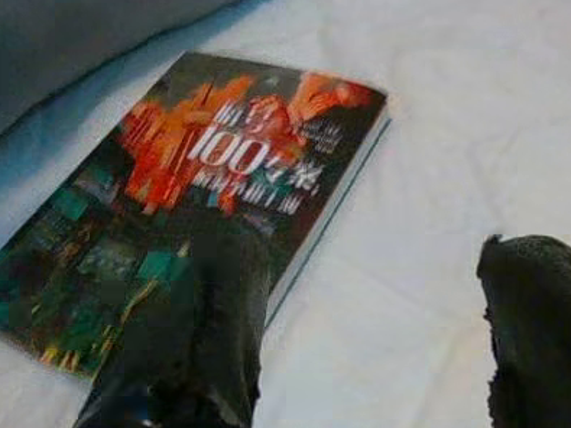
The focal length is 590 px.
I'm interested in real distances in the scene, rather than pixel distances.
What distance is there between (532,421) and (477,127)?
0.824 ft

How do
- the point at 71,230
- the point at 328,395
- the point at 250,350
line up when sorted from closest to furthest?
the point at 250,350
the point at 328,395
the point at 71,230

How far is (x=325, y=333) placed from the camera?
9.88 inches

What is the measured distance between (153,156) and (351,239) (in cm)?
12.0

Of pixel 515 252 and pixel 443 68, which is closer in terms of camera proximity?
pixel 515 252

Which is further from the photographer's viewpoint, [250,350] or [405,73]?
[405,73]

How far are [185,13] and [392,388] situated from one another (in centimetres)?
27.4

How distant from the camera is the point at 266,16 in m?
0.384

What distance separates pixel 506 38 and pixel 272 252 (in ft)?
0.658

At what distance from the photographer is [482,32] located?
347mm

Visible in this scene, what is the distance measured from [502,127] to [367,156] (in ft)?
0.243

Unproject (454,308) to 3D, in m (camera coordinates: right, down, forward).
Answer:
(0.074, 0.041, 0.248)

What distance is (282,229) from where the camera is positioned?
27.8 centimetres

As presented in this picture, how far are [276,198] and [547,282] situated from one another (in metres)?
0.216

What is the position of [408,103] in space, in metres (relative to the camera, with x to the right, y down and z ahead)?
(0.069, -0.062, 0.321)

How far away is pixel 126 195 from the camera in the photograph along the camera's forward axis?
1.011 feet

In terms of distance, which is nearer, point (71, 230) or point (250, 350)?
point (250, 350)

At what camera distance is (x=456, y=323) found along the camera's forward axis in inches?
9.60

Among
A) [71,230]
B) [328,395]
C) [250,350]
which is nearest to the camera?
[250,350]

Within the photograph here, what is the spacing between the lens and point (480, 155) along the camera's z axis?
0.293m

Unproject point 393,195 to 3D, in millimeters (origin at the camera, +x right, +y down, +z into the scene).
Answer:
(54, -9, 286)

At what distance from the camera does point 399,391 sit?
23.2 centimetres

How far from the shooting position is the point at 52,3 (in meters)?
0.311
